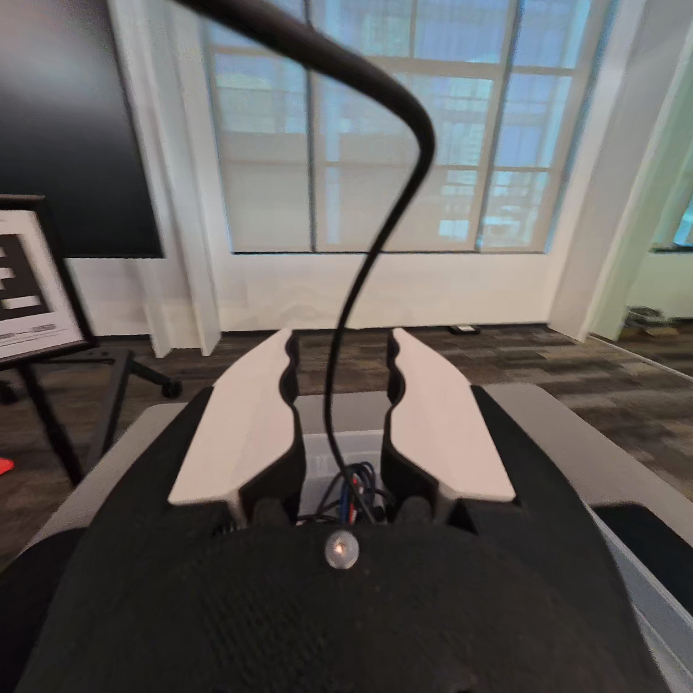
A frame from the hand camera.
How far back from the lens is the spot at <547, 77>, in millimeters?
The spot at <547, 77> sits about 2313 mm away.
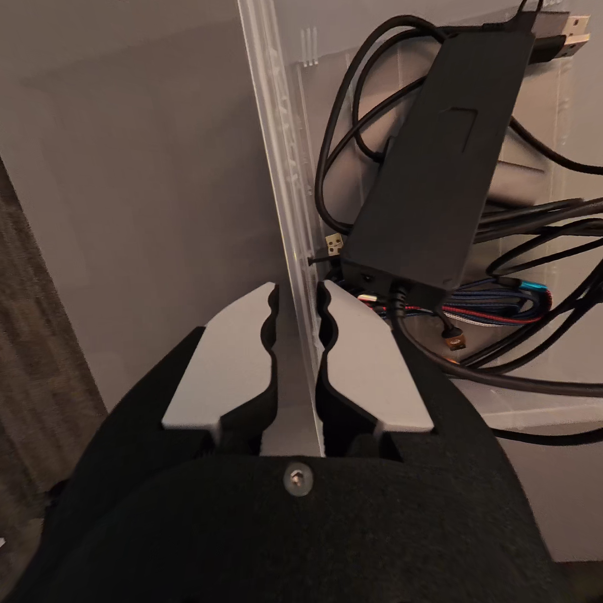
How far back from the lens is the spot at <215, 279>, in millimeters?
The spot at <215, 279> sits about 224 mm away.
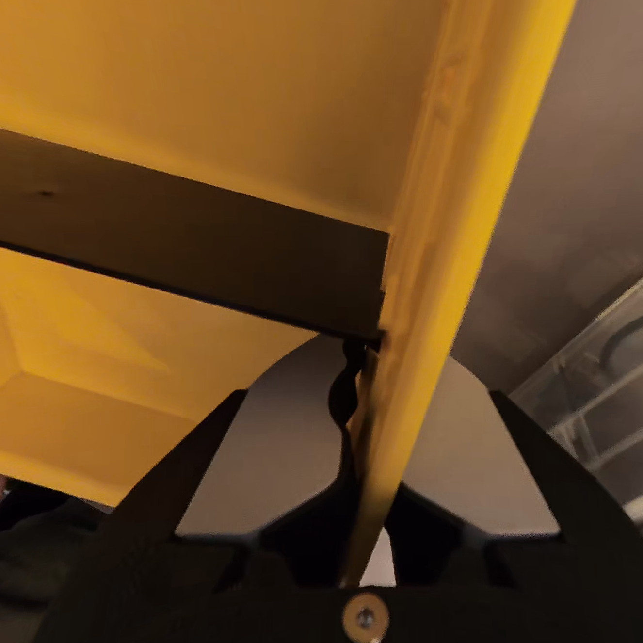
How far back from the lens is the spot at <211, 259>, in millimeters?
The spot at <211, 259> sits about 102 mm away.
